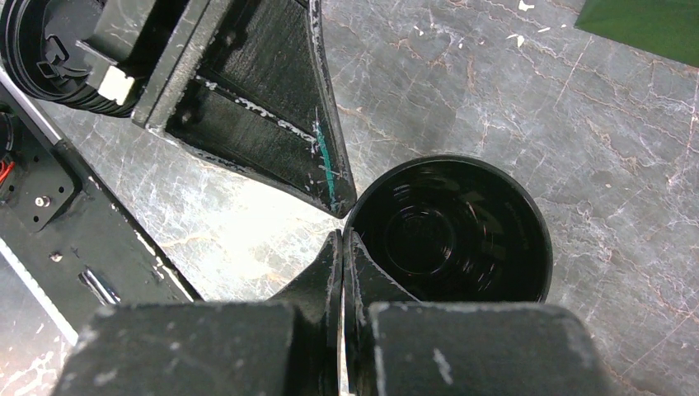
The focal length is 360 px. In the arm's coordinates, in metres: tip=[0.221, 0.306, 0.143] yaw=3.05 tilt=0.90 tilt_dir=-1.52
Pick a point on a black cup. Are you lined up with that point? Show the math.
Black cup: at (445, 219)
Where the gripper would land if lowered straight down: (377, 220)
Error right in the image ≈ 0.049 m
Error up in the image ≈ 0.003 m
Image right, in the arm's axes = (cos(yaw), sin(yaw)) = (cos(3.05), sin(3.05)) = (-0.996, 0.091)
Image up, in the arm's axes = (-sin(yaw), cos(yaw)) = (-0.091, -0.996)
Move = error right * image right + error up * image up = 0.049 * (-0.996, 0.091) + 0.003 * (-0.091, -0.996) = (-0.049, 0.001) m
Goal = tip + move = (0.221, 0.306) + (-0.049, 0.001) = (0.172, 0.307) m
Distance to move = sqrt((-0.049)^2 + 0.001^2) = 0.049 m
Lined up (within 0.02 m)? 0.049 >= 0.02, so no
